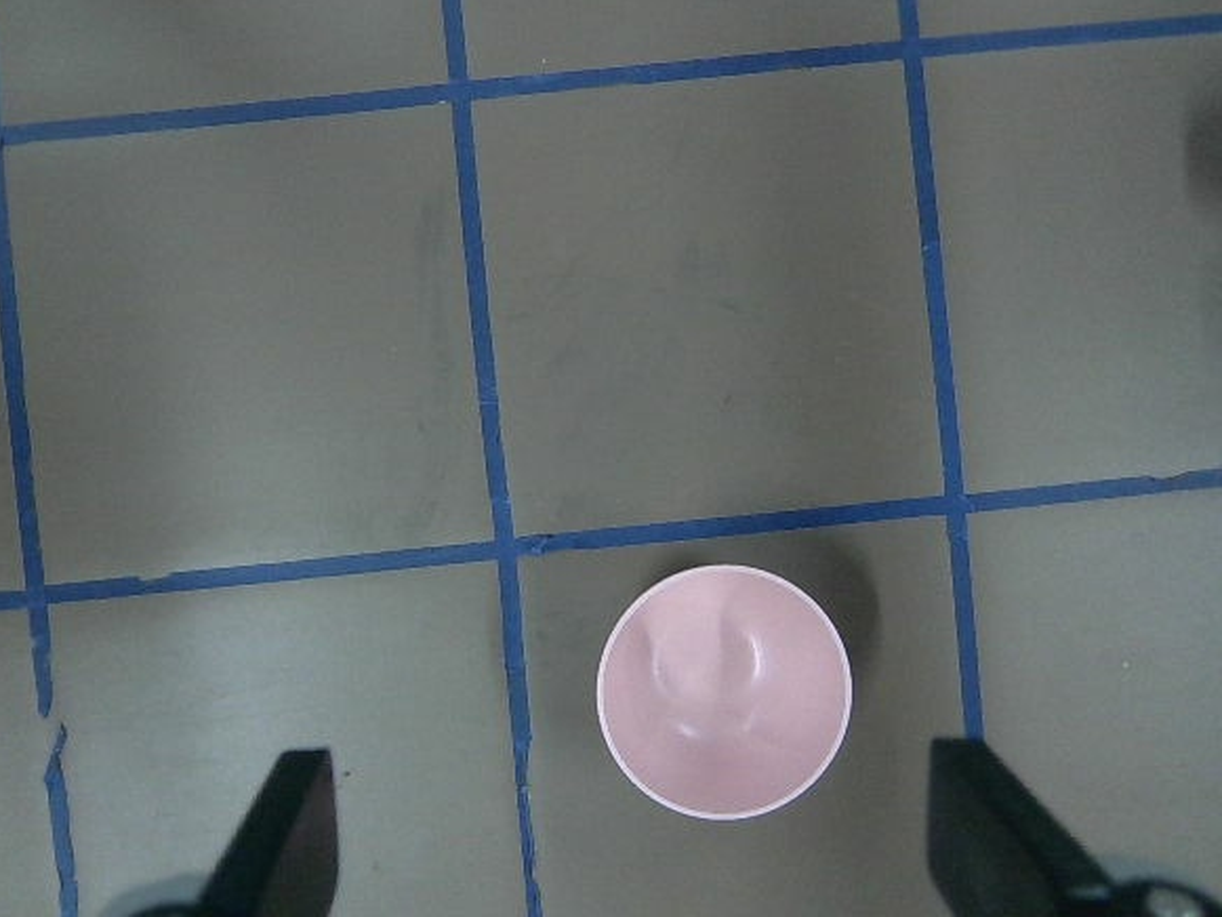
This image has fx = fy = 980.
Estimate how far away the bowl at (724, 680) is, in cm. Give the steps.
Actual size ≈ 12.0 cm
Edge pixels: (724, 566), (724, 819)
Size in the image = 819 - 566 = 253 px
Distance from the camera = focal length * actual size / size in the image = 980 * 12.0 / 253 = 46.5 cm
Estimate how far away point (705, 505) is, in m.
0.507
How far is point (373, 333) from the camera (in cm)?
50.2
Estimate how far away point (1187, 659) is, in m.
0.510
